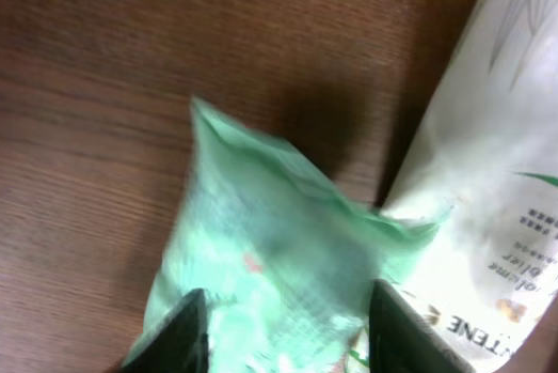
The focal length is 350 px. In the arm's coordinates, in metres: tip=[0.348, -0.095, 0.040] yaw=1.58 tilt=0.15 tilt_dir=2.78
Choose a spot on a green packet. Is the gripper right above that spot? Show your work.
Green packet: pixel (283, 249)
Going straight down, the gripper lands at: (271, 228)
Offset right in the picture ≈ 0.002 m
Offset up in the picture ≈ 0.014 m (measured parallel to the ground, though from here the point appears below the landing spot)
Picture right, in the arm's axes = (cos(yaw), sin(yaw)) = (cos(1.58), sin(1.58)) = (-0.009, 1.000)
Picture up, in the arm's axes = (-sin(yaw), cos(yaw)) = (-1.000, -0.009)
Move = offset right × picture right + offset up × picture up = 0.002 × (-0.009, 1.000) + 0.014 × (-1.000, -0.009) = (-0.014, 0.002) m
New position = tip + move = (0.348, -0.095) + (-0.014, 0.002) = (0.334, -0.093) m
Distance to move = √((-0.014)² + 0.002²) = 0.014 m
Lined up (within 0.02 m)? 0.014 < 0.02, so yes
